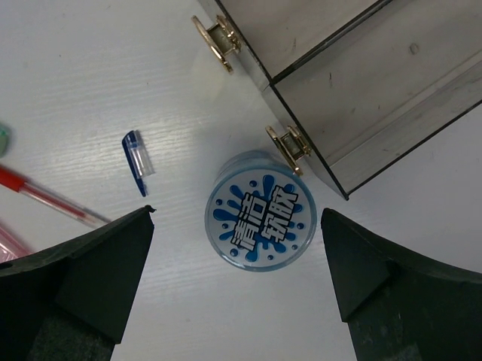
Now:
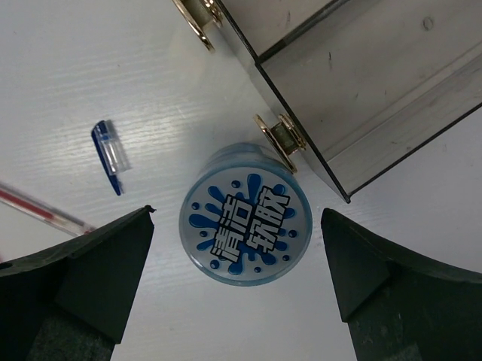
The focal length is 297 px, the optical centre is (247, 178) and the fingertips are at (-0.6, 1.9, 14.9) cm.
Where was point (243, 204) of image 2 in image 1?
[259, 200]
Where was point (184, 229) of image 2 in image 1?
[209, 221]
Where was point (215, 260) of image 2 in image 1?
[234, 249]
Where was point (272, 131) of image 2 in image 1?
[282, 140]
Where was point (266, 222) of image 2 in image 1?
[278, 216]
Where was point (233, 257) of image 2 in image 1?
[250, 246]
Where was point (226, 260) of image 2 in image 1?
[243, 249]
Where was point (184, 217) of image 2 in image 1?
[209, 212]
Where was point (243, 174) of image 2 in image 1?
[259, 175]
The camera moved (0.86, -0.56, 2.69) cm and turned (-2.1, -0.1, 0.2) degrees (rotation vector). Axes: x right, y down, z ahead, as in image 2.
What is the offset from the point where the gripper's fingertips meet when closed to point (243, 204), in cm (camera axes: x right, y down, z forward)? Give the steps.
In image 1: (259, 200)
Lens distortion: small
With the camera's turn undone = (259, 200) rotated by (2.1, 0.1, -0.2) degrees = (260, 189)
Parallax in x = 260 − 243 = 17 px
Pixels from centre = 260 − 247 = 13 px
Depth = (focal length × move right − pixels from centre × move ahead) ÷ parallax = (297 × 0.86 − 13 × 2.69) ÷ 17 = (255.42 − 34.97) ÷ 17 = 220.45 ÷ 17 = 13.0 cm
Right of the camera = (x − centre x) × depth ÷ focal length = (243 − 247) × 13.0 ÷ 297 = -0.2 cm
Down from the camera = (y − centre y) × depth ÷ focal length = (204 − 178) × 13.0 ÷ 297 = 1.1 cm
From the fingertips = (right, down, depth) − fingertips = (-0.2, 1.1, 13.0) − (-0.6, 1.9, 14.9) = (0.4, -0.8, -1.9) cm
Between the fingers? no
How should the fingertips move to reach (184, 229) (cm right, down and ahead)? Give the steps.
In image 1: (209, 221)
Lens distortion: small
With the camera's turn undone = (209, 221) rotated by (2.1, 0.1, -0.2) degrees = (210, 210)
Parallax in x = 210 − 184 = 26 px
Pixels from centre = 210 − 247 = -37 px
Depth = (focal length × move right − pixels from centre × move ahead) ÷ parallax = (297 × 0.86 − (-37) × 2.69) ÷ 26 = (255.42 − (-99.53)) ÷ 26 = 354.95 ÷ 26 = 13.7 cm
Right of the camera = (x − centre x) × depth ÷ focal length = (184 − 247) × 13.7 ÷ 297 = -2.9 cm
Down from the camera = (y − centre y) × depth ÷ focal length = (229 − 178) × 13.7 ÷ 297 = 2.4 cm
From the fingertips = (right, down, depth) − fingertips = (-2.9, 2.4, 13.7) − (-0.6, 1.9, 14.9) = (-2.3, 0.5, -1.2) cm
Between the fingers? maybe
